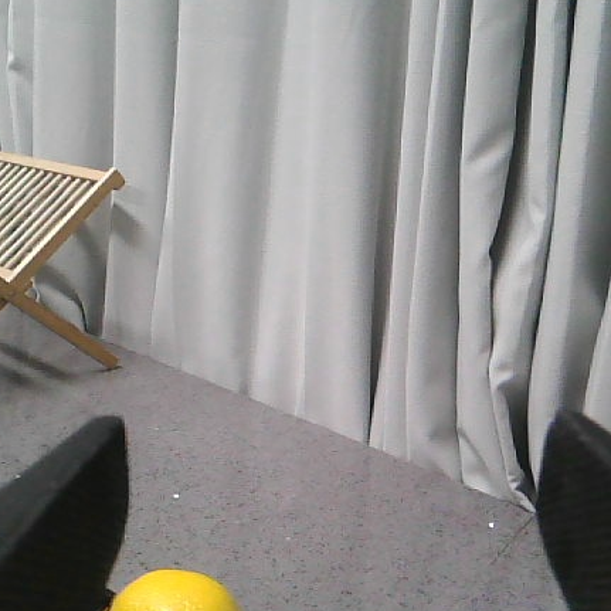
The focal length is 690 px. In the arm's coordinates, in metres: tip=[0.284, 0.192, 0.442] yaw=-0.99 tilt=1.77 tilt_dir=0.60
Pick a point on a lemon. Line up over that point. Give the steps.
Lemon: at (177, 598)
Where the gripper would land: below the image
Error right in the image ≈ -0.094 m
Error up in the image ≈ 0.274 m
Image right, in the arm's axes = (cos(yaw), sin(yaw)) = (cos(-0.99), sin(-0.99)) = (0.549, -0.836)
Image up, in the arm's axes = (-sin(yaw), cos(yaw)) = (0.836, 0.549)
Move = error right × image right + error up × image up = -0.094 × (0.549, -0.836) + 0.274 × (0.836, 0.549) = (0.177, 0.229) m
New position = tip + move = (0.284, 0.192) + (0.177, 0.229) = (0.461, 0.421) m
Length of the move = √(0.177² + 0.229²) = 0.289 m
Lined up before moving (within 0.02 m)? 0.289 ≥ 0.02, so no
